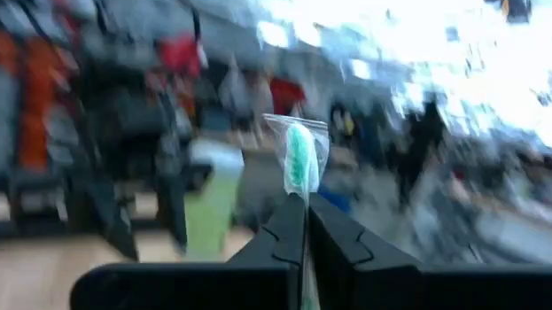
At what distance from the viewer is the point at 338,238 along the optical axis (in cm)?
6.9

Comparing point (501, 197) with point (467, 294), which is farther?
point (501, 197)

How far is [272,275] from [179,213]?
10.22 inches

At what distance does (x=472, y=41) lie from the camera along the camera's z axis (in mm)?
3254

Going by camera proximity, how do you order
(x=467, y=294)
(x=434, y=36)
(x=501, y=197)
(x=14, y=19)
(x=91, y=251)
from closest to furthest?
(x=467, y=294), (x=91, y=251), (x=14, y=19), (x=501, y=197), (x=434, y=36)

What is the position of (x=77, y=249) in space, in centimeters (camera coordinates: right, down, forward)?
(-33.7, 16.0, 48.1)

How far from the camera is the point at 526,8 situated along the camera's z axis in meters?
2.908

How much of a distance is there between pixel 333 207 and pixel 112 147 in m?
0.245

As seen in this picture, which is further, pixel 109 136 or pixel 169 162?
pixel 169 162

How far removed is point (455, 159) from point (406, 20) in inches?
67.51

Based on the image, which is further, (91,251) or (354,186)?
(354,186)

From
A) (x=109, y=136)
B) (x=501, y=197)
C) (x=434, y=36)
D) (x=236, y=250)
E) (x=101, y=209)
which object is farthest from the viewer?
(x=434, y=36)

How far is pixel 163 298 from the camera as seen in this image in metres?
0.036

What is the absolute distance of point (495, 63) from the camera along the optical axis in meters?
3.136

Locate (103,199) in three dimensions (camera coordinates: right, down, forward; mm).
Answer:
(-146, 38, 240)

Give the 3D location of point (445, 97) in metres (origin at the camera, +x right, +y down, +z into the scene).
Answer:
(2.013, -0.680, 3.402)

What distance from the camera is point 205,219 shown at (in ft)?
1.815

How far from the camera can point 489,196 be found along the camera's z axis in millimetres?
2251

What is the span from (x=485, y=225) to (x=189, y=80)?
3011mm

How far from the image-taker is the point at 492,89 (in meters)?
3.166

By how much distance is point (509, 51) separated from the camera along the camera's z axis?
306.3 centimetres

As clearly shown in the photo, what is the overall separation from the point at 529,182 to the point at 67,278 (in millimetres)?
3130

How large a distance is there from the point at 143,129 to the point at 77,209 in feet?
0.293
